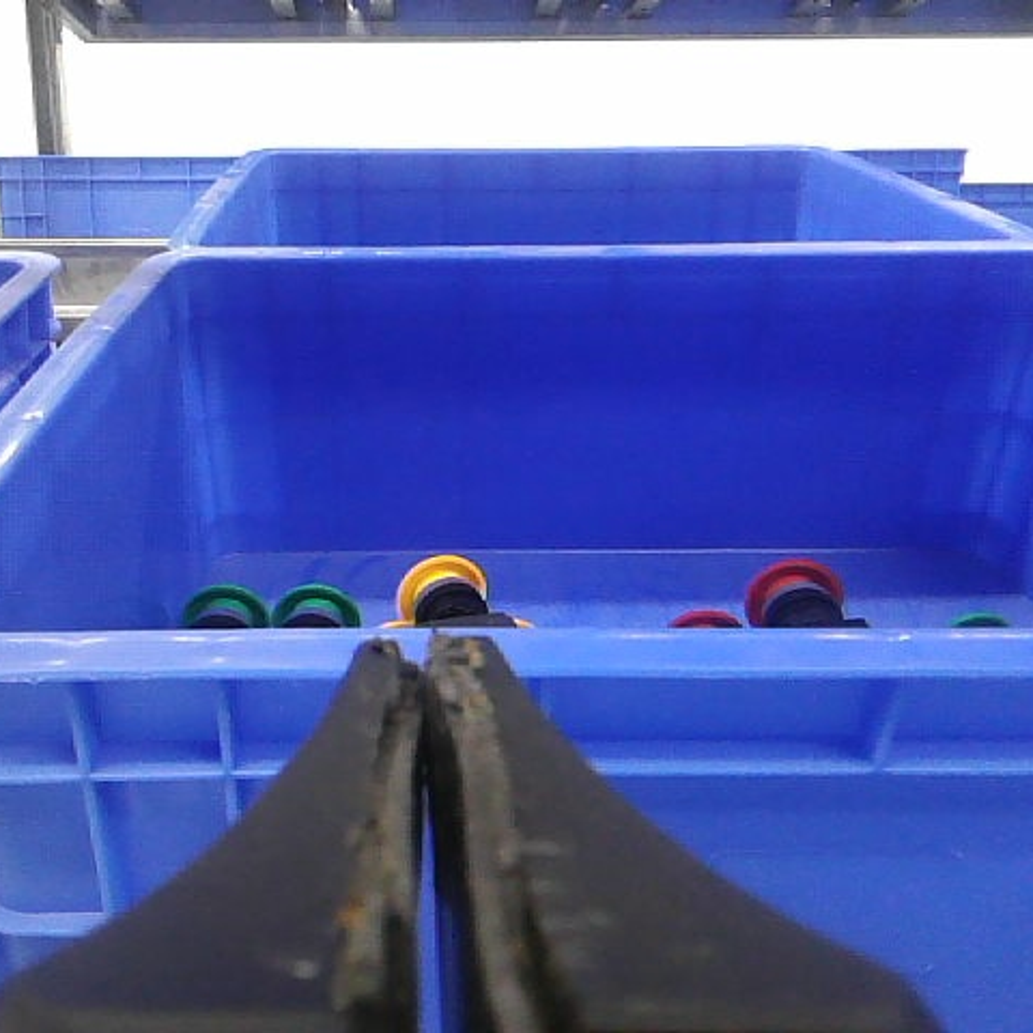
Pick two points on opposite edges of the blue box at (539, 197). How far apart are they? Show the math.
Actual size ≈ 42.3 cm
Opposite edges: (203, 199), (941, 195)
Size in pixels = √((941 − 203)² + (199 − 195)²) = 738 px
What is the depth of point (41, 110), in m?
2.086
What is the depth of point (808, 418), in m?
0.517
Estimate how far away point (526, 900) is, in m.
0.064
